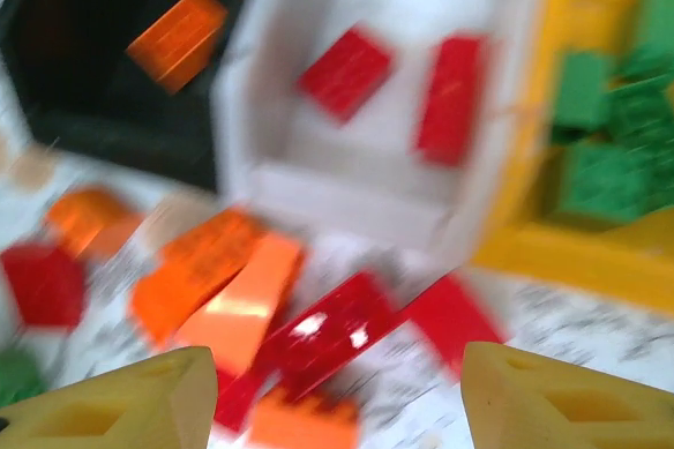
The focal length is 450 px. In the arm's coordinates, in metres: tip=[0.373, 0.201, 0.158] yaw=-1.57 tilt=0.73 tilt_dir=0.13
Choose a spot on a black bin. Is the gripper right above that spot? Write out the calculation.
Black bin: pixel (89, 125)
Where the gripper would land: (368, 341)
Gap right in the picture: about -0.140 m
Gap up in the picture: about 0.108 m
Picture right, in the arm's axes = (cos(yaw), sin(yaw)) = (cos(-1.57), sin(-1.57)) = (0.001, -1.000)
Picture up, in the arm's axes = (-sin(yaw), cos(yaw)) = (1.000, 0.001)
Move = gap right * picture right + gap up * picture up = -0.140 * (0.001, -1.000) + 0.108 * (1.000, 0.001) = (0.108, 0.140) m
Goal = tip + move = (0.373, 0.201) + (0.108, 0.140) = (0.481, 0.341) m
Distance to move = sqrt(0.108^2 + 0.140^2) = 0.177 m
Lined up (within 0.02 m)? 0.177 >= 0.02, so no
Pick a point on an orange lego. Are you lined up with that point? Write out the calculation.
Orange lego: pixel (178, 36)
Where the gripper would land: (368, 341)
Gap right in the picture: about -0.103 m
Gap up in the picture: about 0.169 m
Picture right, in the arm's axes = (cos(yaw), sin(yaw)) = (cos(-1.57), sin(-1.57)) = (0.001, -1.000)
Picture up, in the arm's axes = (-sin(yaw), cos(yaw)) = (1.000, 0.001)
Move = gap right * picture right + gap up * picture up = -0.103 * (0.001, -1.000) + 0.169 * (1.000, 0.001) = (0.169, 0.103) m
Goal = tip + move = (0.373, 0.201) + (0.169, 0.103) = (0.542, 0.304) m
Distance to move = sqrt(0.169^2 + 0.103^2) = 0.198 m
Lined up (within 0.02 m)? 0.198 >= 0.02, so no
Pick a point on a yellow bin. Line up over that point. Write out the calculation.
Yellow bin: pixel (585, 257)
Where the gripper would land: (368, 341)
Gap right in the picture: about 0.094 m
Gap up in the picture: about 0.033 m
Picture right, in the arm's axes = (cos(yaw), sin(yaw)) = (cos(-1.57), sin(-1.57)) = (0.001, -1.000)
Picture up, in the arm's axes = (-sin(yaw), cos(yaw)) = (1.000, 0.001)
Move = gap right * picture right + gap up * picture up = 0.094 * (0.001, -1.000) + 0.033 * (1.000, 0.001) = (0.033, -0.094) m
Goal = tip + move = (0.373, 0.201) + (0.033, -0.094) = (0.406, 0.107) m
Distance to move = sqrt(0.033^2 + (-0.094)^2) = 0.100 m
Lined up already (within 0.02 m)? 0.100 >= 0.02, so no
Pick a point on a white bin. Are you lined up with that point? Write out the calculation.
White bin: pixel (343, 206)
Where the gripper would land: (368, 341)
Gap right in the picture: about -0.009 m
Gap up in the picture: about 0.061 m
Picture right, in the arm's axes = (cos(yaw), sin(yaw)) = (cos(-1.57), sin(-1.57)) = (0.001, -1.000)
Picture up, in the arm's axes = (-sin(yaw), cos(yaw)) = (1.000, 0.001)
Move = gap right * picture right + gap up * picture up = -0.009 * (0.001, -1.000) + 0.061 * (1.000, 0.001) = (0.061, 0.009) m
Goal = tip + move = (0.373, 0.201) + (0.061, 0.009) = (0.434, 0.210) m
Distance to move = sqrt(0.061^2 + 0.009^2) = 0.062 m
Lined up (within 0.02 m)? 0.062 >= 0.02, so no
